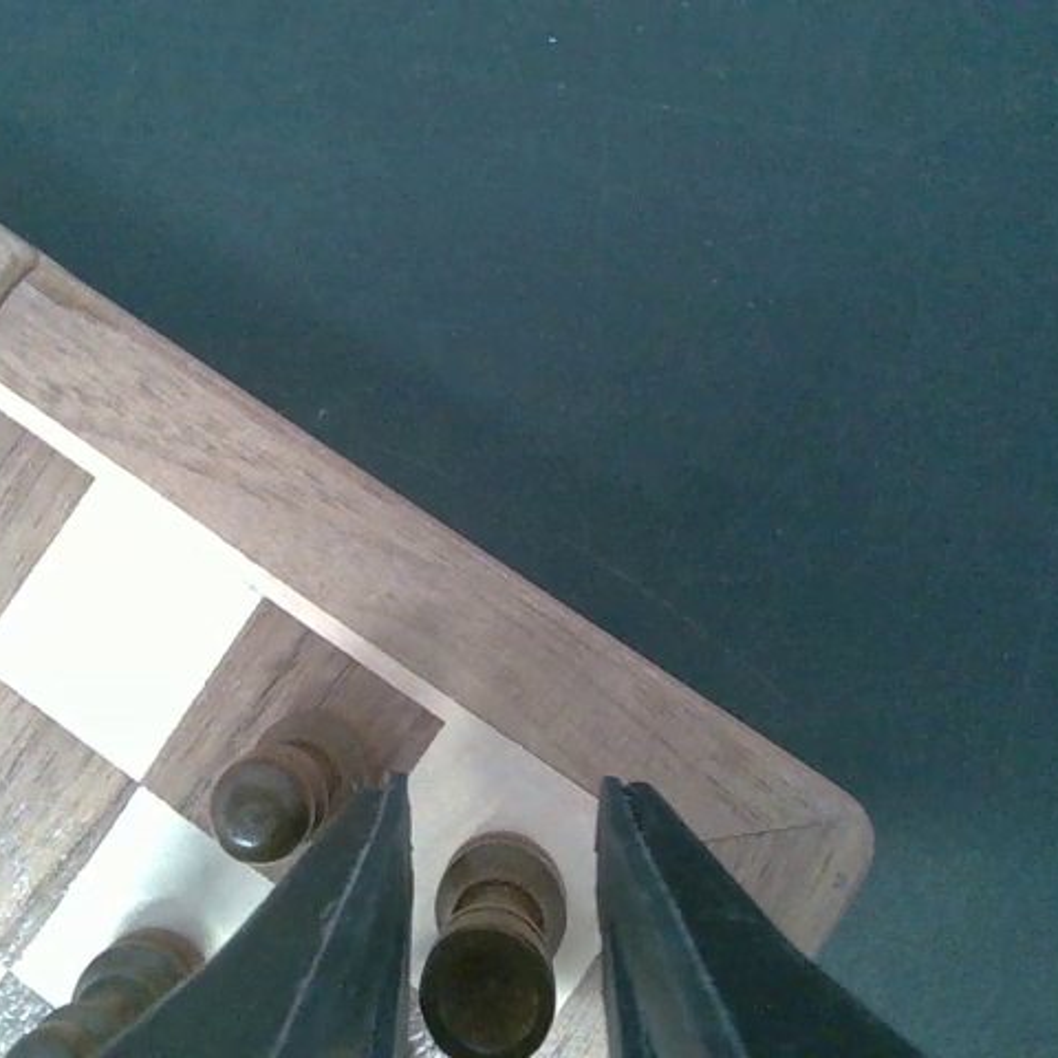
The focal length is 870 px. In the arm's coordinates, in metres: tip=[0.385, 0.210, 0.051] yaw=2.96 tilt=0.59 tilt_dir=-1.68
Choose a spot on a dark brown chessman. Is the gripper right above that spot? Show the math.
Dark brown chessman: at (289, 787)
Spot straight below the gripper: (509, 804)
Error right in the image ~ -0.021 m
Error up in the image ~ 0.005 m
Image right, in the arm's axes = (cos(yaw), sin(yaw)) = (cos(2.96), sin(2.96)) = (-0.984, 0.181)
Image up, in the arm's axes = (-sin(yaw), cos(yaw)) = (-0.181, -0.984)
Move = error right * image right + error up * image up = -0.021 * (-0.984, 0.181) + 0.005 * (-0.181, -0.984) = (0.020, -0.009) m
Target = tip + move = (0.385, 0.210) + (0.020, -0.009) = (0.405, 0.201) m
Distance to move = sqrt(0.020**2 + (-0.009)**2) = 0.022 m
Lined up (within 0.02 m)? 0.022 >= 0.02, so no
